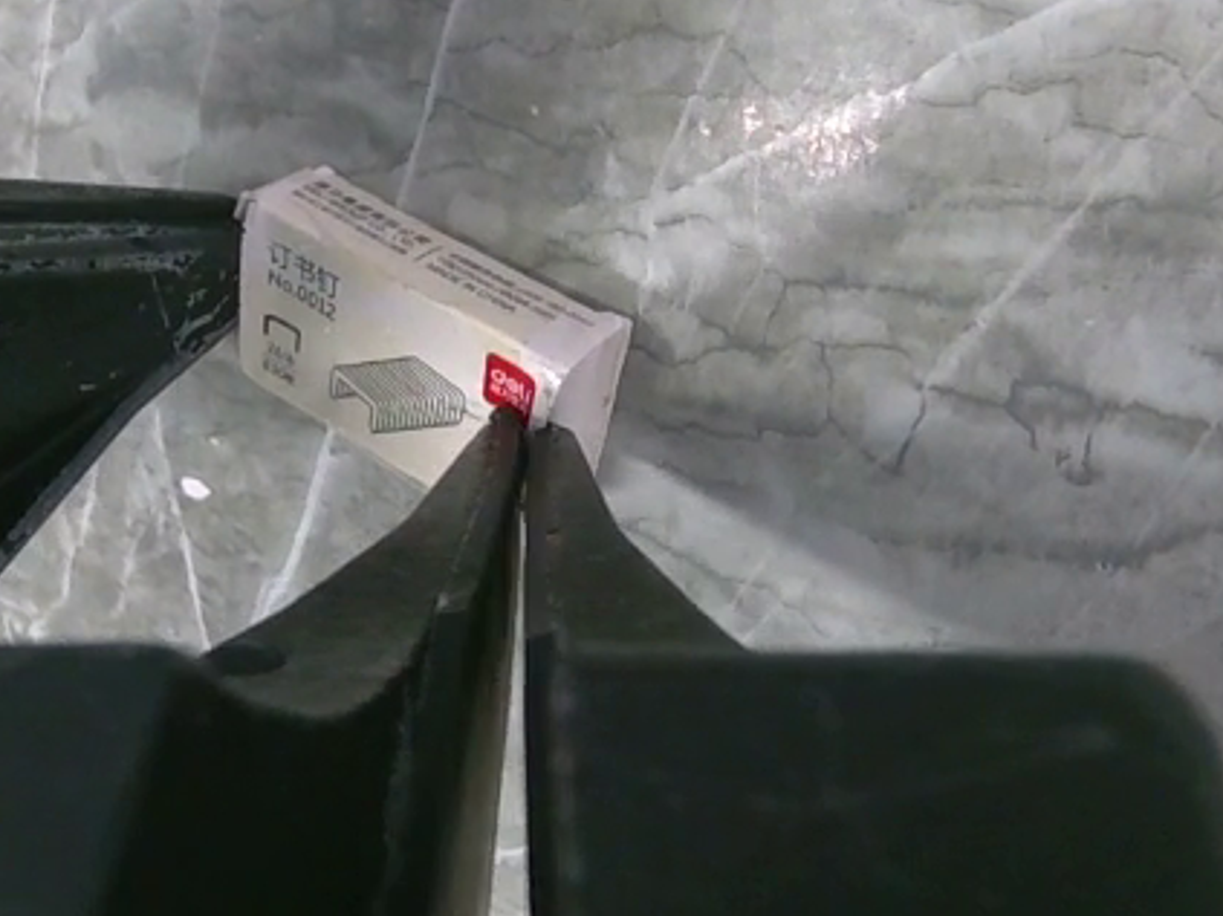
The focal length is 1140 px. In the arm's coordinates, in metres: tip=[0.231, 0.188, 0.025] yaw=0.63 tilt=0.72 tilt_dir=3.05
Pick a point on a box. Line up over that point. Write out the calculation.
Box: at (383, 327)
Where the gripper would land: (583, 408)
Gap right in the image ≈ -0.021 m
Gap up in the image ≈ 0.013 m
Image right, in the arm's axes = (cos(yaw), sin(yaw)) = (cos(0.63), sin(0.63)) = (0.808, 0.589)
Image up, in the arm's axes = (-sin(yaw), cos(yaw)) = (-0.589, 0.808)
Move = gap right × image right + gap up × image up = -0.021 × (0.808, 0.589) + 0.013 × (-0.589, 0.808) = (-0.025, -0.002) m
Target = tip + move = (0.231, 0.188) + (-0.025, -0.002) = (0.206, 0.186) m
Distance to move = √((-0.025)² + (-0.002)²) = 0.025 m
Already lined up (within 0.02 m)? 0.025 ≥ 0.02, so no
